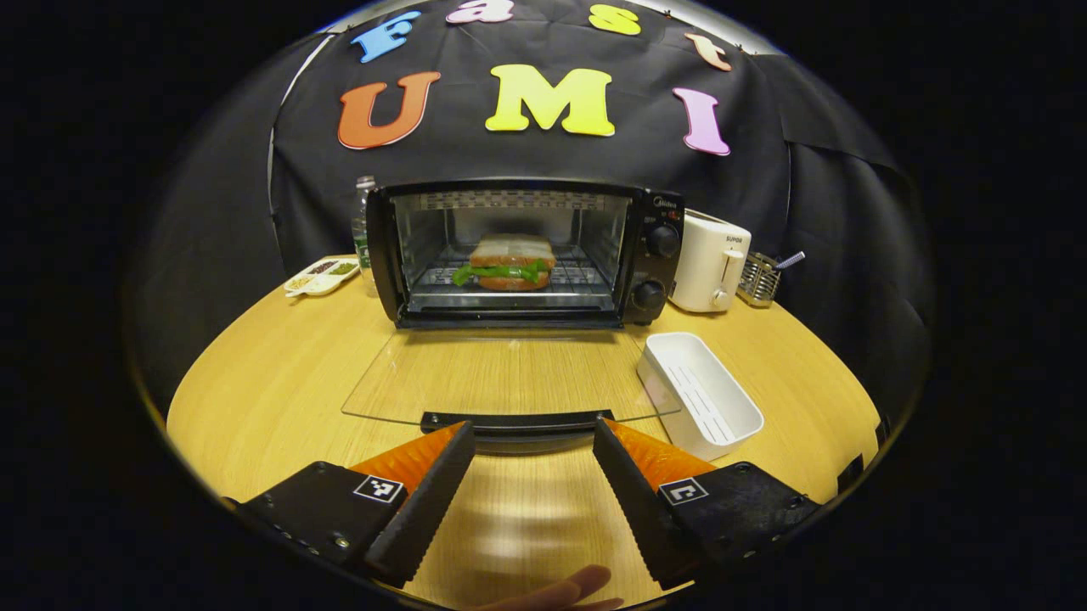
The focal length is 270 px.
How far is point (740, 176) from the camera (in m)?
0.57
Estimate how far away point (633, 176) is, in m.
0.58
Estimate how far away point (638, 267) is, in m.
0.27
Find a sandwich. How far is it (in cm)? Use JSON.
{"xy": [511, 261], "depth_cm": 31.4}
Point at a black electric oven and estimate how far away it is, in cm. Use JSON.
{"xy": [609, 226], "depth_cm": 30.2}
